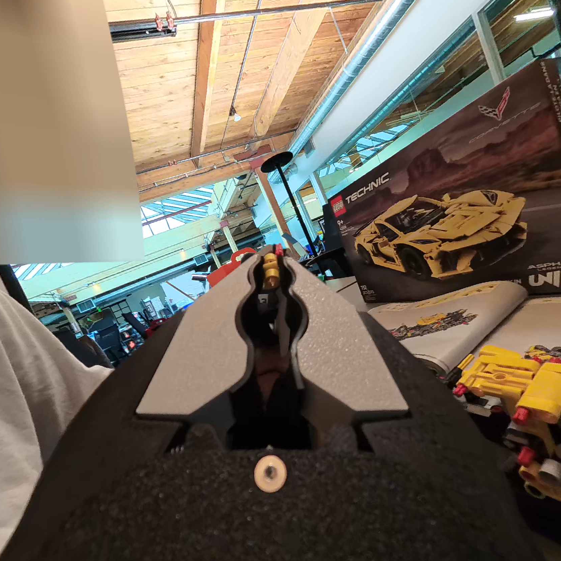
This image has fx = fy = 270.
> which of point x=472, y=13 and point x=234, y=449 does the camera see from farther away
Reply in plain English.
That would be point x=472, y=13.
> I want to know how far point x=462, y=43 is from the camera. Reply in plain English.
Looks like 128.9 in.
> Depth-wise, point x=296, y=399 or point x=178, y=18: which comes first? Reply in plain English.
The nearer one is point x=296, y=399.
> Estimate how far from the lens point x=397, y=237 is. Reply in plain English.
Around 19.9 in.
